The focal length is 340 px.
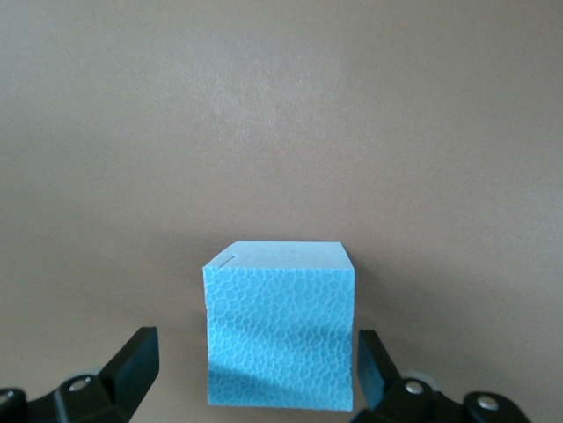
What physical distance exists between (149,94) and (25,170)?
8.8cm

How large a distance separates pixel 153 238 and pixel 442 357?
0.178 m

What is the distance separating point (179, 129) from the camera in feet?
0.630

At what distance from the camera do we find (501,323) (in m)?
0.188

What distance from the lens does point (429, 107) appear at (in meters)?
0.182

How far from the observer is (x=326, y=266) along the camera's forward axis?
13.6 cm

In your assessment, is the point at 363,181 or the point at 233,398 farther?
the point at 363,181

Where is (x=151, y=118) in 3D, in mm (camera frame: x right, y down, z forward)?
(-75, -54, 193)

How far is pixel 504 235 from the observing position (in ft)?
0.605

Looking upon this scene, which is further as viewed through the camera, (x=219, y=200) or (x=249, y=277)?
(x=219, y=200)

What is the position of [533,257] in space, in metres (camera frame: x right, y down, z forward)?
(0.137, 0.025, 0.184)

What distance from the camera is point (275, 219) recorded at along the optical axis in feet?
0.629

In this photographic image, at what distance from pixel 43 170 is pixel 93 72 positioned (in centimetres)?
6.5

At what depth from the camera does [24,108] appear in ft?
0.648

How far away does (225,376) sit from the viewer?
0.137 metres

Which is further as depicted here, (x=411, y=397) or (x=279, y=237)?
(x=279, y=237)

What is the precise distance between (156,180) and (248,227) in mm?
60

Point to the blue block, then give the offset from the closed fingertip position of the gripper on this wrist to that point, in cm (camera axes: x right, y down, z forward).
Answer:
[281,326], offset (1.0, -1.5, -3.0)
